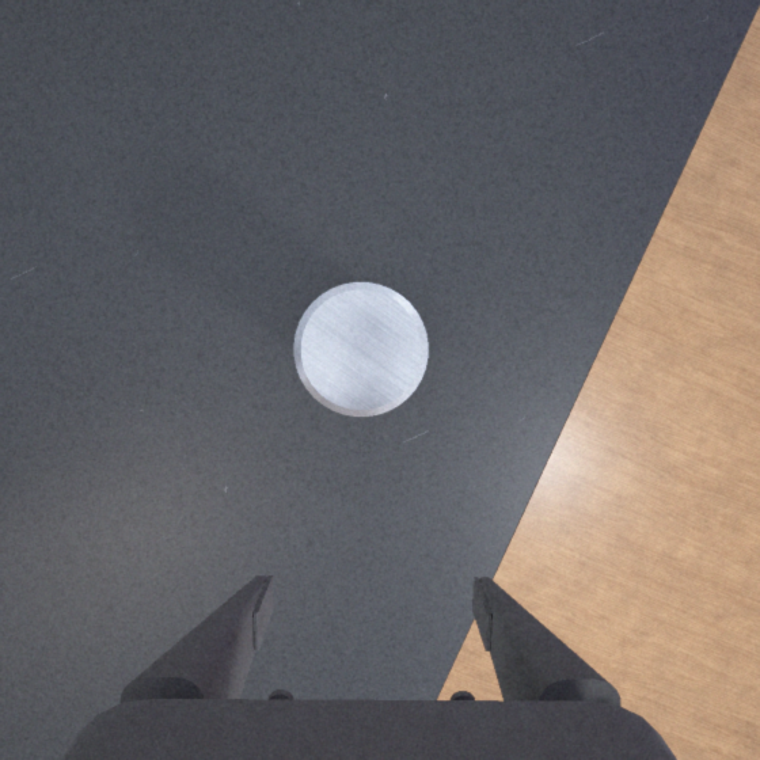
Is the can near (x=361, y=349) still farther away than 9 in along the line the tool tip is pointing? No.
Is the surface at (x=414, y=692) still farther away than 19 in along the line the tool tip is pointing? No.
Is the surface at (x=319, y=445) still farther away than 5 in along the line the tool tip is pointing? Yes.
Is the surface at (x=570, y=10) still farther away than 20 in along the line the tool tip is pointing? No.
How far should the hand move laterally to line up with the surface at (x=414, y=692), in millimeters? 31 mm to the right.
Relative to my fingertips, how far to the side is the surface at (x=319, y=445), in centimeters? 4.1 cm to the left.
